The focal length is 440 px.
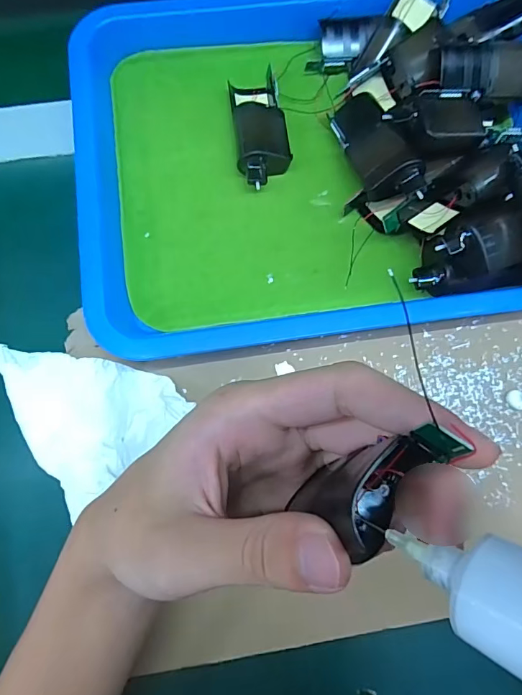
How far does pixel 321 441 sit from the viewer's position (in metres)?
0.160

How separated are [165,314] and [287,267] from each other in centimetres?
9.0

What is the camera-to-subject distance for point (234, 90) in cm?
32.6

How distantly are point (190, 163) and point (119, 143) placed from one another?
0.174 ft

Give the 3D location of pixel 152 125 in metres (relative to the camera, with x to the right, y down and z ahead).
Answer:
(-0.081, -0.165, 0.324)

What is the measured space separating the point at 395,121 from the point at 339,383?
22.7 centimetres

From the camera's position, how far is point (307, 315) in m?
0.295

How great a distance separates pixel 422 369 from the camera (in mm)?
291

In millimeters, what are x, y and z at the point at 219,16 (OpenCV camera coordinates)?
(-32, -254, 335)

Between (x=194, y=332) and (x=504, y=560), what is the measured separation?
22.1 cm

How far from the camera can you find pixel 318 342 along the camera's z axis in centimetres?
29.5

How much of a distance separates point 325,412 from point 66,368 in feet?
0.634

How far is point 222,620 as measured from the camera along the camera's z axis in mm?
251

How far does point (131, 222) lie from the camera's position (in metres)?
0.304

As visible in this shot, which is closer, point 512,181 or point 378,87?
point 512,181

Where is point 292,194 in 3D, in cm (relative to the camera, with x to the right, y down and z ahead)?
(2.2, -11.0, 31.4)

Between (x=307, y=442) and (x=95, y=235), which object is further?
(x=95, y=235)

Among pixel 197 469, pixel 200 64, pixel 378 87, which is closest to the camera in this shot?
pixel 197 469

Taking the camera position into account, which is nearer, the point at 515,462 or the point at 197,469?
the point at 197,469

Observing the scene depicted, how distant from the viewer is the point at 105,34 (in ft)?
1.024

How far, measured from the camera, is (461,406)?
28.3 cm

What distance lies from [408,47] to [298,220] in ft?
0.445

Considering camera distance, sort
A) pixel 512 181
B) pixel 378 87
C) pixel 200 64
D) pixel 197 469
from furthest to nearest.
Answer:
pixel 200 64 > pixel 378 87 > pixel 512 181 > pixel 197 469
